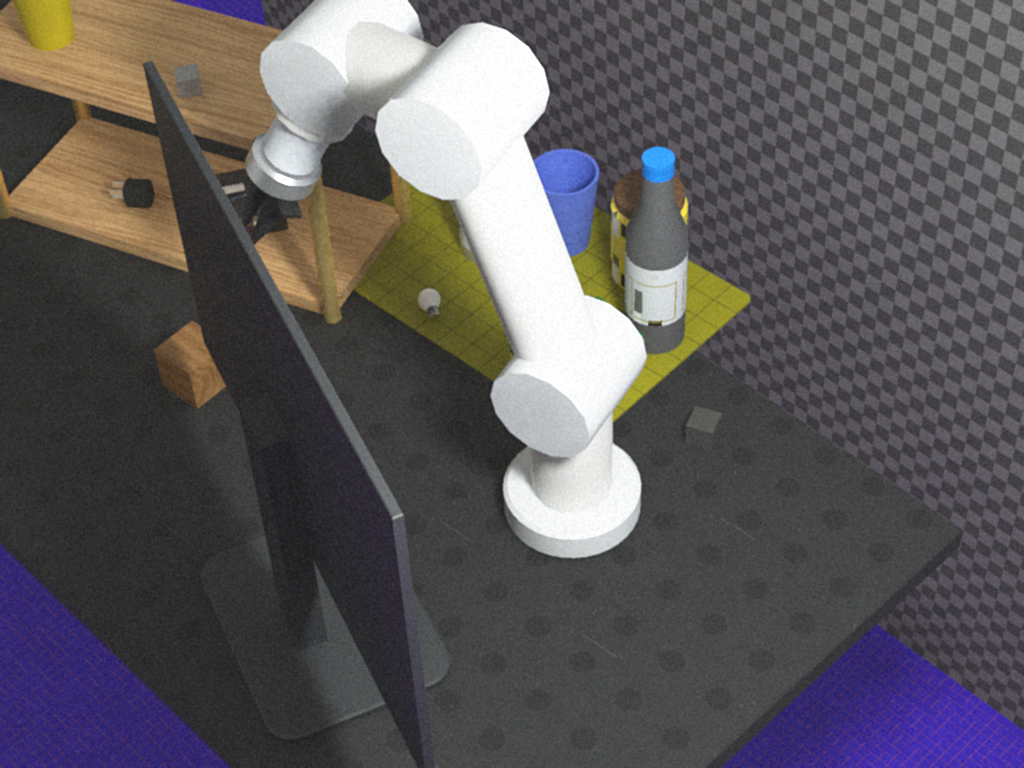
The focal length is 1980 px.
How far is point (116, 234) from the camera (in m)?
2.10
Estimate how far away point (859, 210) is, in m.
2.24
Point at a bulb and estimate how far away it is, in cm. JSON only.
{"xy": [430, 303], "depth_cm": 200.7}
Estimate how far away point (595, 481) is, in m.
1.77
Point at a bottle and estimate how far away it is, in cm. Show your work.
Position in the image: (657, 257)
Edge pixels: (625, 250), (687, 250)
Span in pixels = 687 - 625 = 62 px
Actual span ≈ 5.9 cm
Depth = focal length * actual span / span in pixels = 1980 * 5.9 / 62 = 188.4 cm
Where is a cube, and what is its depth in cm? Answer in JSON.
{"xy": [703, 428], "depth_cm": 187.0}
